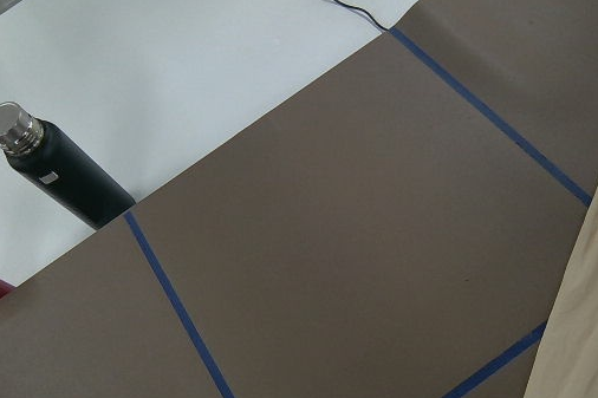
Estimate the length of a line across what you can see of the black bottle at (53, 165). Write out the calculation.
Actual size: about 6.6 cm
Edge pixels: (36, 185), (74, 144)
Apparent size = sqrt((74 - 36)^2 + (185 - 144)^2) = 56 px
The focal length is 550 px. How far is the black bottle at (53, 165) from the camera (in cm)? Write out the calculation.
Distance = focal length * actual size / apparent size = 550 * 6.6 / 56 = 64.8 cm
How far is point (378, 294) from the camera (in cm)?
55.6
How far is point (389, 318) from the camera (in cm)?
54.3
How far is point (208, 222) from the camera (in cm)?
63.8
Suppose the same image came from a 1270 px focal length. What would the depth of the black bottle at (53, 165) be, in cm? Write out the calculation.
Distance = focal length * actual size / apparent size = 1270 * 6.6 / 56 = 149.7 cm
